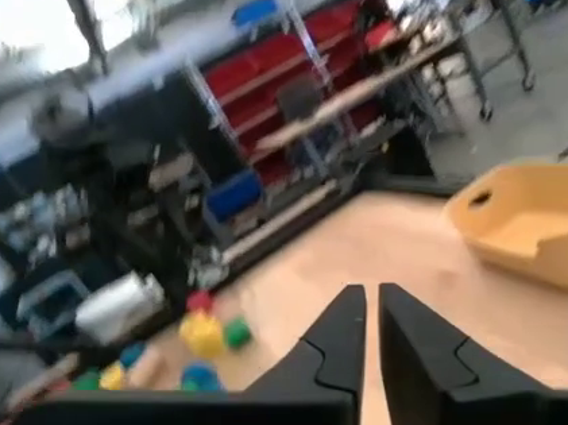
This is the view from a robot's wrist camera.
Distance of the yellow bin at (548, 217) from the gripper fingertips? 15.1 in
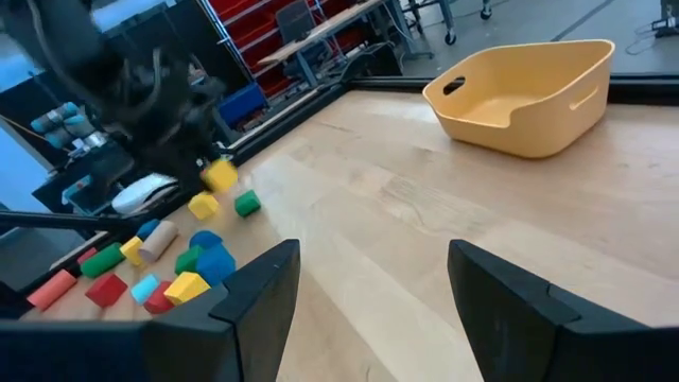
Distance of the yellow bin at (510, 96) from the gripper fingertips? 13.8 in
